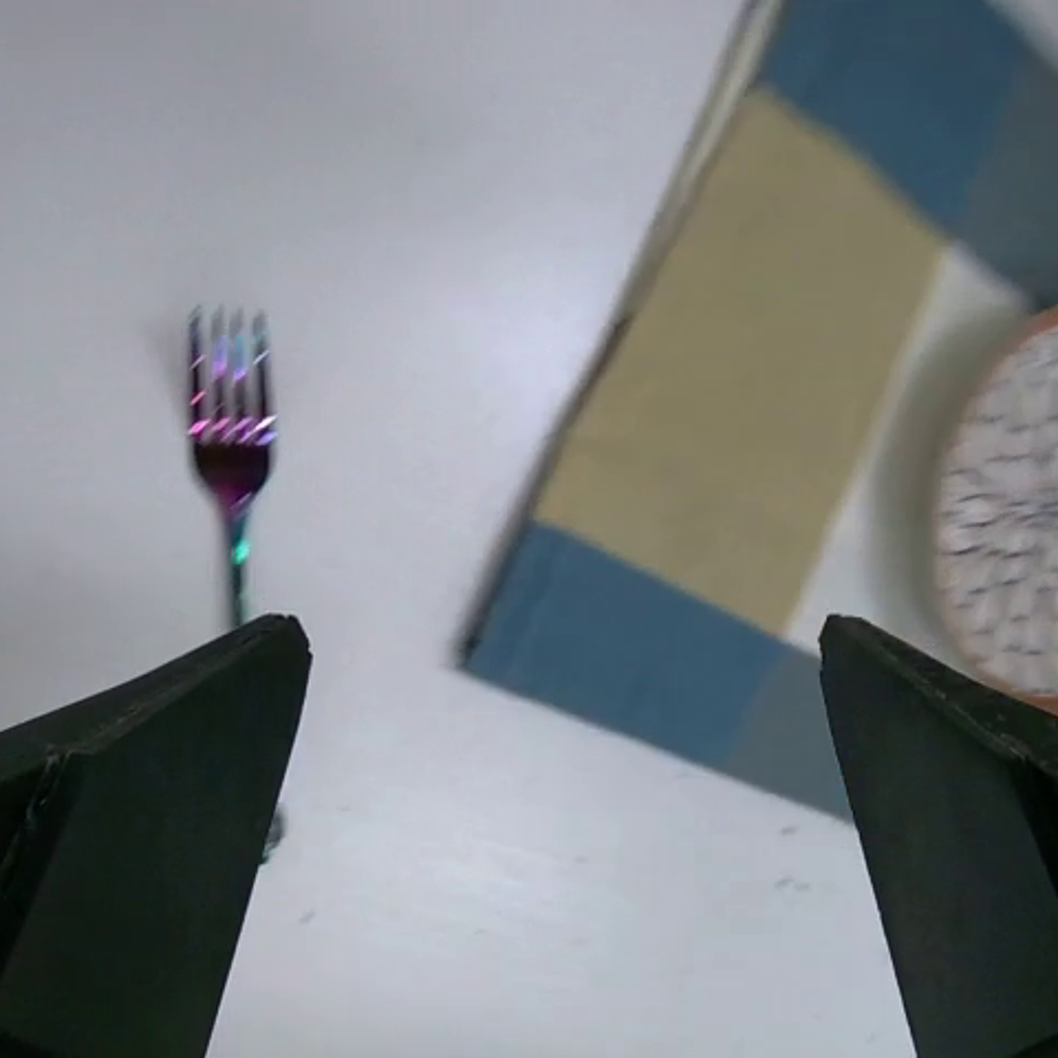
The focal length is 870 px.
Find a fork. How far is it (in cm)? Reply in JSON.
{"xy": [232, 397], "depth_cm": 28.9}
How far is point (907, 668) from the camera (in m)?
0.113
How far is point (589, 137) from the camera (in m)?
0.325
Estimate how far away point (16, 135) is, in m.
0.259
